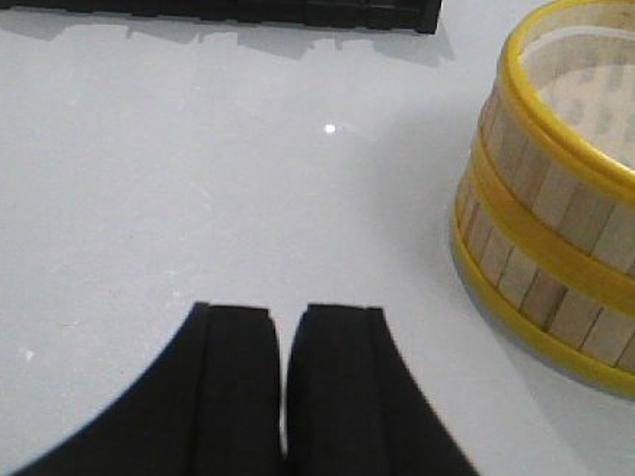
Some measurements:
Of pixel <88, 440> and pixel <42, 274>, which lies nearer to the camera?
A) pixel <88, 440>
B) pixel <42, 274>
A)
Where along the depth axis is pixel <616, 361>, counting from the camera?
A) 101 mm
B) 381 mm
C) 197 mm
B)
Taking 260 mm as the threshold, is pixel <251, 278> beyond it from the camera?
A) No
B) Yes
B)
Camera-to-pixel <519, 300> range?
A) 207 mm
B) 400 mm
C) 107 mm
B)
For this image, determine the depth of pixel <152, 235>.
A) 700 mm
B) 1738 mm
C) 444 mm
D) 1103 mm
C)
